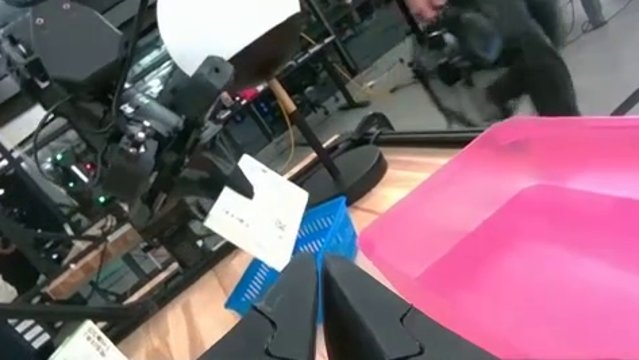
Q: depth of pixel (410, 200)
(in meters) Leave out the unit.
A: 0.398
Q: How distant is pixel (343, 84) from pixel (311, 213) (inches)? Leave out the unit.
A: 180.0
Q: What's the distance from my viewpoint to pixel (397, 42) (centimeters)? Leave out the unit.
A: 476.5
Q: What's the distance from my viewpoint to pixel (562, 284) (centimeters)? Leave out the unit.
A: 31.2
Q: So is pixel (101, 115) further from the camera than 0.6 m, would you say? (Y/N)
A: N.
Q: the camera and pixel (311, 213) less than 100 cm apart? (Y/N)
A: Y.
